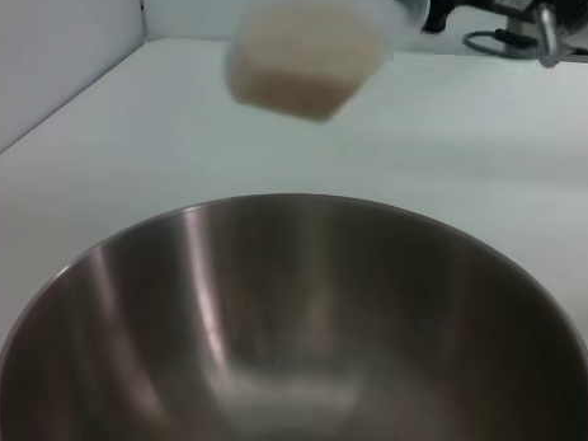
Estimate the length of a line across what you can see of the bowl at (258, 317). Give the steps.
True size ≈ 21.6 cm
Edges: (20, 317), (567, 317)
Size in the image = 567 − 20 = 547 px
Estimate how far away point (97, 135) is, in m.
0.686
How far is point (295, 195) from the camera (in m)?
0.402
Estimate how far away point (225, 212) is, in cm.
39.9
